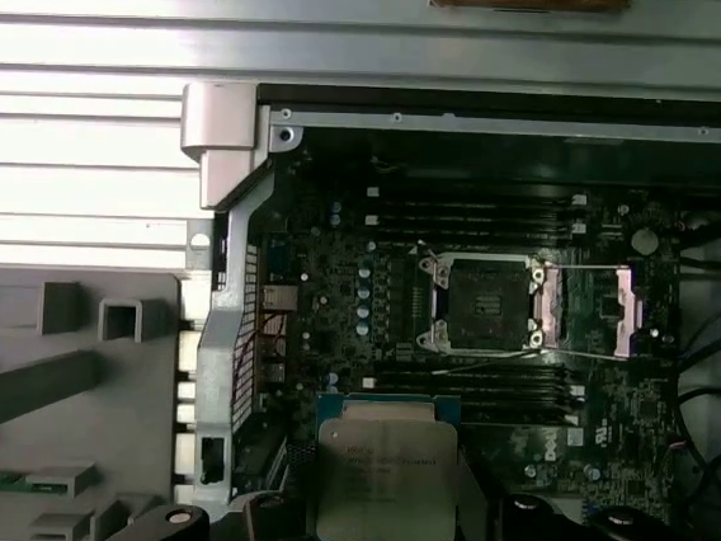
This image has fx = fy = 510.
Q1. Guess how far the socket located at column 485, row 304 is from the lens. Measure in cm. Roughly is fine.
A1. 37 centimeters.

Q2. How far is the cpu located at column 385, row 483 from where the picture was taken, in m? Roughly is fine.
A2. 0.15 meters.

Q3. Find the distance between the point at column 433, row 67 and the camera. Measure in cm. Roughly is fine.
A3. 40 centimeters.

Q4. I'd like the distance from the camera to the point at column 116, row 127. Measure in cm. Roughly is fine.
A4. 40 centimeters.

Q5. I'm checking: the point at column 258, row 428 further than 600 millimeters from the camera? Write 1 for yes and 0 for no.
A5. 0

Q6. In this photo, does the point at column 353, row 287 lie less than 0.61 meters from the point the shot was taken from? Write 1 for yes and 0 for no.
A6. 1

